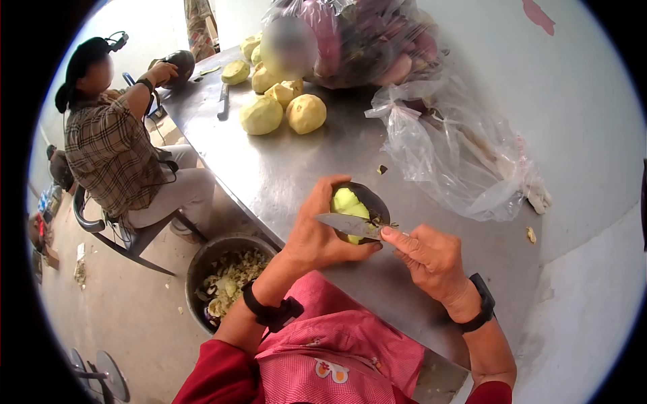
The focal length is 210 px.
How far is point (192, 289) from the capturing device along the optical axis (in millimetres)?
787

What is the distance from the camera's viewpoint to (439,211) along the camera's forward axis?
37.4cm

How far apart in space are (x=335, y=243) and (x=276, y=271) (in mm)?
86

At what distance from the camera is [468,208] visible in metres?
0.354

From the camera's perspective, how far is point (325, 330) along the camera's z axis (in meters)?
0.405

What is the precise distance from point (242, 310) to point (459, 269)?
0.301 m

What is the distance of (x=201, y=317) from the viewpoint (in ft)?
2.455

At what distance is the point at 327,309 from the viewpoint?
1.478ft

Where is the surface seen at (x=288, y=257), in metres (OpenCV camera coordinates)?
(-0.069, 0.065, 0.251)

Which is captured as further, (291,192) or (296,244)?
(291,192)

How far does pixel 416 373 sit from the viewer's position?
397 mm

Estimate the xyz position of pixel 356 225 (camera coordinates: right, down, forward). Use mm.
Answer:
(16, 22, 238)

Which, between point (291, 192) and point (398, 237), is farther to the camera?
point (291, 192)

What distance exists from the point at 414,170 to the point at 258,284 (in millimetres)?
333

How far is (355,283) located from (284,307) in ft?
0.392

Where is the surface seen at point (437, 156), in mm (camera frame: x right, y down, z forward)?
(208, -110, 412)

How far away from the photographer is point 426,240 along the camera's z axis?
0.241m

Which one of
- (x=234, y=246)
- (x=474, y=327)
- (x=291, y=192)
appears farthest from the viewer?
(x=234, y=246)

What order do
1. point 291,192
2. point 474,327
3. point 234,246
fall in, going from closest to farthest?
point 474,327 → point 291,192 → point 234,246

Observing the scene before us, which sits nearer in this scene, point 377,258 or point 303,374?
point 303,374

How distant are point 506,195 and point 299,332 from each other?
572mm

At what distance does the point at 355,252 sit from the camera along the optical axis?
0.247 meters

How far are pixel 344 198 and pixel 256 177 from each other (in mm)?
198
